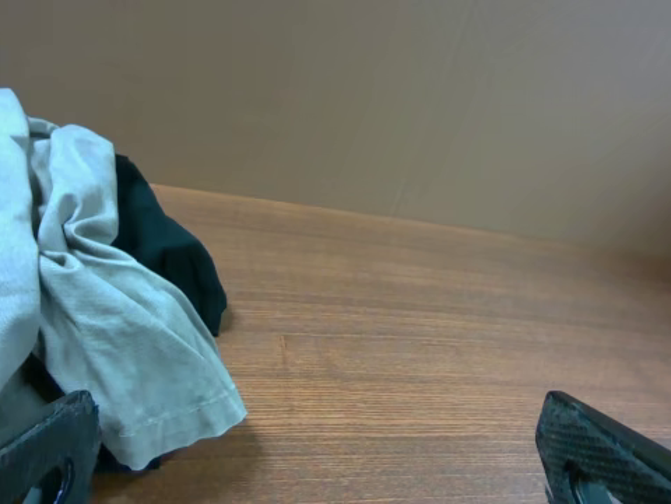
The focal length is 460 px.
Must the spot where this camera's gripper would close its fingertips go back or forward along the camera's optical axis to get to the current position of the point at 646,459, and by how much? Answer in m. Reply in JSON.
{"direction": "back", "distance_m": 0.028}

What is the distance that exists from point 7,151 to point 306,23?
1.198 feet

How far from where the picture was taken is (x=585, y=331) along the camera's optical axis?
0.52m

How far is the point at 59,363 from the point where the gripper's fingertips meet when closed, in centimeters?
16.2

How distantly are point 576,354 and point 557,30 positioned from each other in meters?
0.40

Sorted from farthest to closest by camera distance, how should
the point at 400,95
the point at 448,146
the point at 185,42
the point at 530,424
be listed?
the point at 448,146, the point at 400,95, the point at 185,42, the point at 530,424

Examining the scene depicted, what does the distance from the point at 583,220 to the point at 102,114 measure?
72.4 centimetres

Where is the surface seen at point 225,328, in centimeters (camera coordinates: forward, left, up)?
(37.7, 9.2, -6.4)

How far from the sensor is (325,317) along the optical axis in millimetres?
425

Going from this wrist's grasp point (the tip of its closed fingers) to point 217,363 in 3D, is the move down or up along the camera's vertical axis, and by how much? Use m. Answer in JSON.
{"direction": "down", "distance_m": 0.028}

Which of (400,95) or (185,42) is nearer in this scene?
(185,42)

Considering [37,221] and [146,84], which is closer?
[37,221]

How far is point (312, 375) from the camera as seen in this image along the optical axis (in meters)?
0.35

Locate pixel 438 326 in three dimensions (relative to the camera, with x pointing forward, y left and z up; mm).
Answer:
(457, -102, -75)

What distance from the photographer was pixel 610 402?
0.42 meters

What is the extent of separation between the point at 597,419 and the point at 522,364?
0.39 meters

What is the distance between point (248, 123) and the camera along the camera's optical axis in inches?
22.23

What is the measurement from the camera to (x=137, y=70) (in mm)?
509

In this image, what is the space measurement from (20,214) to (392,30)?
457 millimetres

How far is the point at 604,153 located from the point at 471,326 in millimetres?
403

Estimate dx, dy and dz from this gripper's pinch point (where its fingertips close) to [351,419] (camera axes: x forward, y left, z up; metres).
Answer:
(0.232, -0.015, -0.086)

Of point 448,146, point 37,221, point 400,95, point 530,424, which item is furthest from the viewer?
point 448,146

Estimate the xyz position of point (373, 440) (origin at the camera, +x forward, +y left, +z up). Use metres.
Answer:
(0.316, -0.027, -0.131)

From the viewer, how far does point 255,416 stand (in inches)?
12.08

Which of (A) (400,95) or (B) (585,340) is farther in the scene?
(A) (400,95)

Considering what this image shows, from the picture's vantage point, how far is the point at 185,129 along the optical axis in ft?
1.82

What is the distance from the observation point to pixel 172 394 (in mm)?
222
